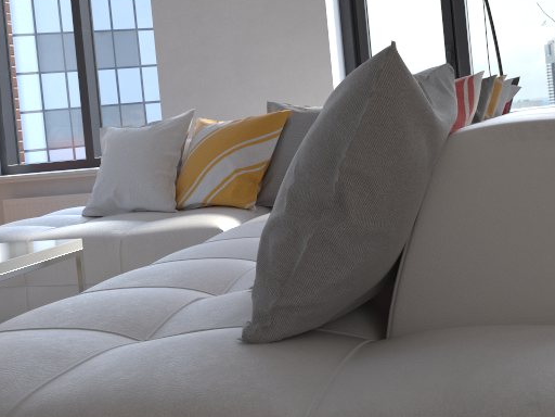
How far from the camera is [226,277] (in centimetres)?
222

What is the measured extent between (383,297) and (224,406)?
721 mm

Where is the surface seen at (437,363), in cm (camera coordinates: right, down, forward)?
(20, 19, 124)

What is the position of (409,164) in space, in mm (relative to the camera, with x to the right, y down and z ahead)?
(192, -65, 1425)

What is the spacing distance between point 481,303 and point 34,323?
83 centimetres

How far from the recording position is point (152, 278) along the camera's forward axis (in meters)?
2.23

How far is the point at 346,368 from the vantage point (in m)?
1.32

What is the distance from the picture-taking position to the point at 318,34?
5.10 metres

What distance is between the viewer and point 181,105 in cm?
535

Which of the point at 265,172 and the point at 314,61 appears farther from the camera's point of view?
the point at 314,61

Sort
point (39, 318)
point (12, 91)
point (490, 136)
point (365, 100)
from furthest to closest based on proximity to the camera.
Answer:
point (12, 91) → point (39, 318) → point (490, 136) → point (365, 100)

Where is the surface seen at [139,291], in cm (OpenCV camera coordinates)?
(-29, 18, 204)

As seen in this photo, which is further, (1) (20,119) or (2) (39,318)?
(1) (20,119)

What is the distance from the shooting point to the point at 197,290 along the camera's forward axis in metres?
2.11

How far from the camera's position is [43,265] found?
2.90 meters

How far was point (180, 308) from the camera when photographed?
187cm

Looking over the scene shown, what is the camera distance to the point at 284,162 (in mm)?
4011

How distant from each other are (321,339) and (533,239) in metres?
0.36

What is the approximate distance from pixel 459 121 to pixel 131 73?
4.19 m

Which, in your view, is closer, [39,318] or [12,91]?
[39,318]

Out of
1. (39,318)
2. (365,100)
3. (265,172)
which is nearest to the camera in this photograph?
(365,100)

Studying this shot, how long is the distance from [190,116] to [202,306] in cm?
252

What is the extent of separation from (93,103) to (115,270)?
2.62 metres
